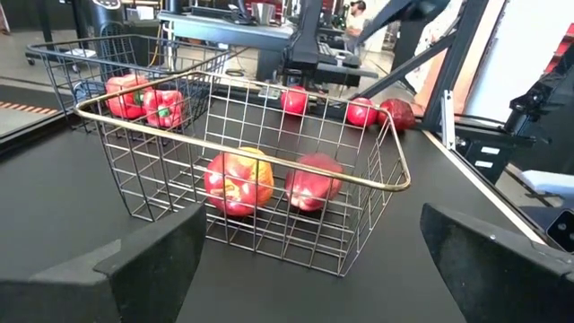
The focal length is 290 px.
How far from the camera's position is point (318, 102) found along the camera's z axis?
30.06 inches

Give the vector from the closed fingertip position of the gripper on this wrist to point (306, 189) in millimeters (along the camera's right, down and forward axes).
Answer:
(9, 10, 225)

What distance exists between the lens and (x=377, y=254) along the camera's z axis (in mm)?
322

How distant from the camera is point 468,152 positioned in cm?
72.2

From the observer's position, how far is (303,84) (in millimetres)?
741

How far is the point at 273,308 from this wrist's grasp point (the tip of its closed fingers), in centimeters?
17.9

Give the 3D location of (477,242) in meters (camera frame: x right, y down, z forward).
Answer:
(0.052, 0.021, 0.079)

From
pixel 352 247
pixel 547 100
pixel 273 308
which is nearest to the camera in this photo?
pixel 273 308

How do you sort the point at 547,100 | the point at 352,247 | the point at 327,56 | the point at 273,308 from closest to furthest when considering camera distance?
the point at 273,308 < the point at 352,247 < the point at 547,100 < the point at 327,56

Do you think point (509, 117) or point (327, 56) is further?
point (327, 56)

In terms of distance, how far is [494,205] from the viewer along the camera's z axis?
449mm

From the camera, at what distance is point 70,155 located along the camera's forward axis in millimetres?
409

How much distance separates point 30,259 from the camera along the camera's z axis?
0.258m

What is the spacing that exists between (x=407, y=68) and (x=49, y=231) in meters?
0.744

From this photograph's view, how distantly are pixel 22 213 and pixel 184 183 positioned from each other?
16.7 cm

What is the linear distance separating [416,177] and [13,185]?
570mm

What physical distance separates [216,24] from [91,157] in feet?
2.507

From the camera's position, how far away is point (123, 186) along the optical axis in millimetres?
366

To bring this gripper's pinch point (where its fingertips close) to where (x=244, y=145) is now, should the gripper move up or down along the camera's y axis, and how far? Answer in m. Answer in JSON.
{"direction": "up", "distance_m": 0.051}

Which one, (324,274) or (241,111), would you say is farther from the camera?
(241,111)

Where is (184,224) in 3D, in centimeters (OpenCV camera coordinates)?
(-3.1, 1.8, 8.6)

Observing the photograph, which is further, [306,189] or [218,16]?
[218,16]

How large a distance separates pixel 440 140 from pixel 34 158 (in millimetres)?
770

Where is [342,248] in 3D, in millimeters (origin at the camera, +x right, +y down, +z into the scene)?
(59, 93, 322)

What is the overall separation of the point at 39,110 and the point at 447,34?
302.9cm

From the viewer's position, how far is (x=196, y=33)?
102.2cm

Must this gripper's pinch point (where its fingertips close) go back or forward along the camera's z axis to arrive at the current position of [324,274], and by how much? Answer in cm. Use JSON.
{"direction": "forward", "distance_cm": 18.1}
